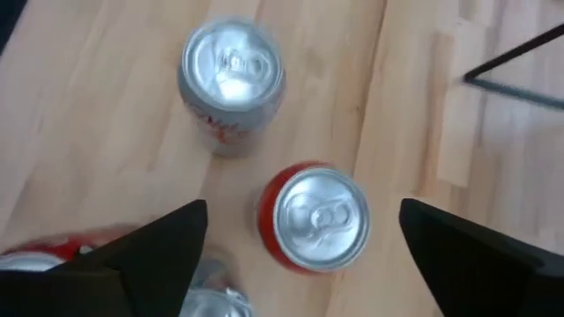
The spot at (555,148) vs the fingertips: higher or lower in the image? Higher.
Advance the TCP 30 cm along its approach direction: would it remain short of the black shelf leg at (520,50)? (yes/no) No.
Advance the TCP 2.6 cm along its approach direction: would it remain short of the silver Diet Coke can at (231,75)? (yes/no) Yes.
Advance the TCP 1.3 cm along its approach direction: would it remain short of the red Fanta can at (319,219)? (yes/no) Yes.
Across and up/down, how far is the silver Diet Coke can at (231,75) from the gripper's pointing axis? Left by 3.6 cm, then up by 4.5 cm.
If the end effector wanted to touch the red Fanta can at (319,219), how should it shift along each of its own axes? Right by 0.9 cm, then down by 2.2 cm, then forward by 2.8 cm.
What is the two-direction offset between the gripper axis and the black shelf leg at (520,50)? Right by 22.2 cm, then up by 5.9 cm.
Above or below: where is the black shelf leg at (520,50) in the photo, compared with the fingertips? Above.
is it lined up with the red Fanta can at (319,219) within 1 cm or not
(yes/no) No.
